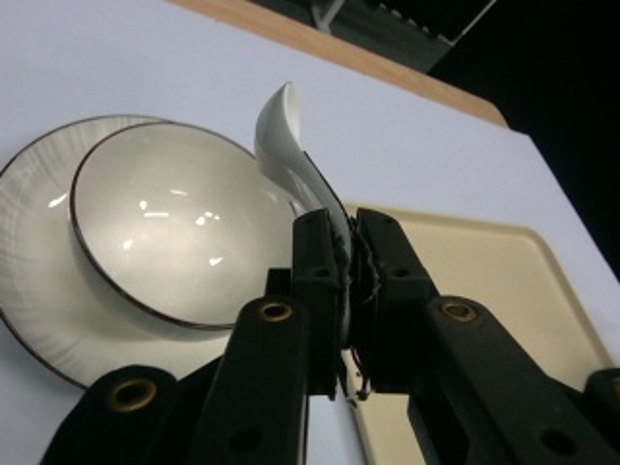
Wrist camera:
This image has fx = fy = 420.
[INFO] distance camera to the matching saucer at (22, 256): 203 mm
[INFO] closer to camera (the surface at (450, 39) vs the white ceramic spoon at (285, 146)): The white ceramic spoon at (285, 146)
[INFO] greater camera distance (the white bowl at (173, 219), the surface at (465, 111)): The surface at (465, 111)
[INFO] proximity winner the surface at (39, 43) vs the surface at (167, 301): The surface at (167, 301)
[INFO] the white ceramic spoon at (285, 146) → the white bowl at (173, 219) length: 133 mm
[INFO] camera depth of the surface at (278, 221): 239 mm
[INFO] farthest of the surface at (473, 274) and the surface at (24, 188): The surface at (473, 274)
